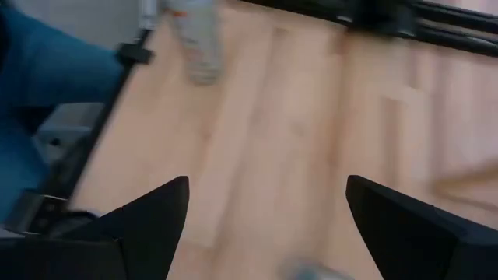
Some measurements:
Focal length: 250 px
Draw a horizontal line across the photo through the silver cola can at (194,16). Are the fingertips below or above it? In the photo, the fingertips are below the silver cola can at (194,16).
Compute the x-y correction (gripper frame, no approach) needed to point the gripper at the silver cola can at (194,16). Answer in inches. Aligning the claw with the silver cola can at (194,16) in the gripper frame takes 2.6 inches to the left and 3.4 inches up.
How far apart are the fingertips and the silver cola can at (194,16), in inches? The distance separating the silver cola can at (194,16) from the fingertips is 8.9 inches.
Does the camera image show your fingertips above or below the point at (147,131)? In the camera image, the fingertips are below the point at (147,131).
